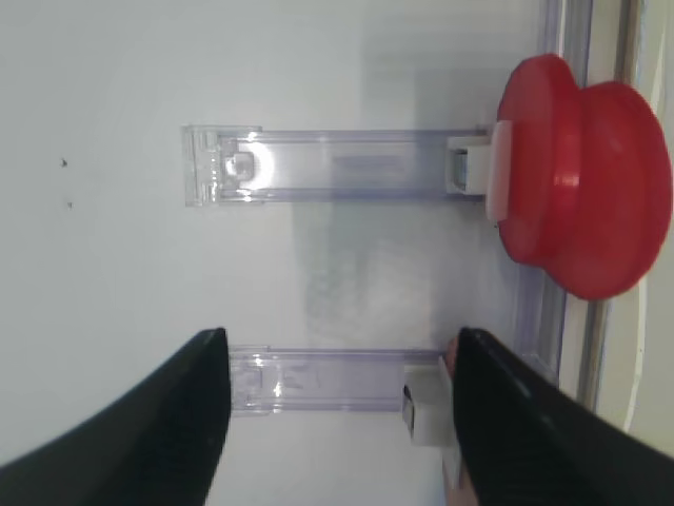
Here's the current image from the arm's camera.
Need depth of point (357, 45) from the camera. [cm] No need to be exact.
Approximately 24 centimeters
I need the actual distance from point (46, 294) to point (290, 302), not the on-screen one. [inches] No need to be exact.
Approximately 5 inches
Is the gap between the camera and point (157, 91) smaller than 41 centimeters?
Yes
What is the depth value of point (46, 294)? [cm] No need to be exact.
Approximately 27 centimeters
